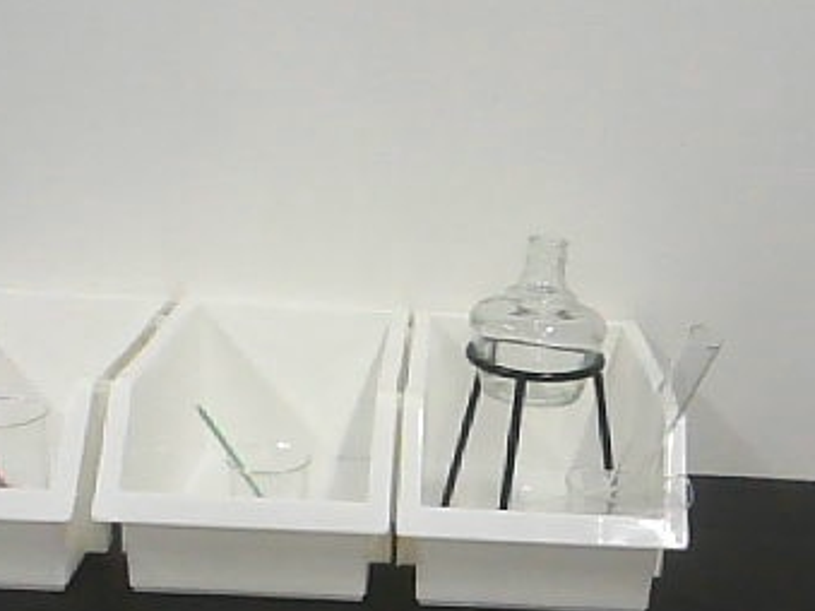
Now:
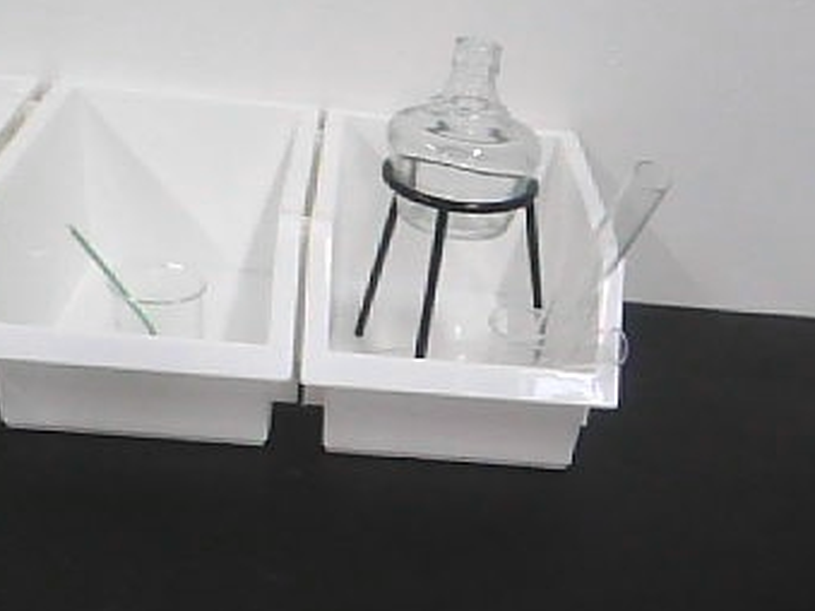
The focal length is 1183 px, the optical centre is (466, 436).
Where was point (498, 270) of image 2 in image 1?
[572, 445]
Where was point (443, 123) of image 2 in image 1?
[519, 307]
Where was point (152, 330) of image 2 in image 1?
[264, 495]
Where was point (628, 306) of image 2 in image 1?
[696, 474]
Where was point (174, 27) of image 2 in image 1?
[282, 248]
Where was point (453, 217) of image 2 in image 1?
[529, 387]
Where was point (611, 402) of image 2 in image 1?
[682, 544]
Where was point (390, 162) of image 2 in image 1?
[473, 344]
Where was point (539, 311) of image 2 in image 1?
[611, 471]
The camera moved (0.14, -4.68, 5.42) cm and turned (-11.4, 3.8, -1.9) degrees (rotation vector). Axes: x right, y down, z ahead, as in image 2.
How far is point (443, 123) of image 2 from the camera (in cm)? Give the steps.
Same point in image 1: (519, 307)
Lens distortion: small
Corrected for the turn = (519, 307) rotated by (11.4, -3.8, 1.9) degrees = (449, 61)
Parallax in y = 61 − 123 = -62 px
Pixels from centre = 61 − 436 = -375 px
Depth = (focal length × move down − pixels from centre × move ahead) / parallax = (1183 × (-4.68) − (-375) × 5.42) / (-62) = (-5536.44 − (-2032.5)) / (-62) = -3503.94 / (-62) = 56.5 cm
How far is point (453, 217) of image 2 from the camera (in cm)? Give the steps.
Same point in image 1: (529, 387)
Lens distortion: small
Corrected for the turn = (529, 387) rotated by (11.4, -3.8, 1.9) degrees = (457, 147)
Parallax in y = 147 − 217 = -70 px
Pixels from centre = 147 − 436 = -289 px
Depth = (focal length × move down − pixels from centre × move ahead) / parallax = (1183 × (-4.68) − (-289) × 5.42) / (-70) = (-5536.44 − (-1566.38)) / (-70) = -3970.06 / (-70) = 56.7 cm
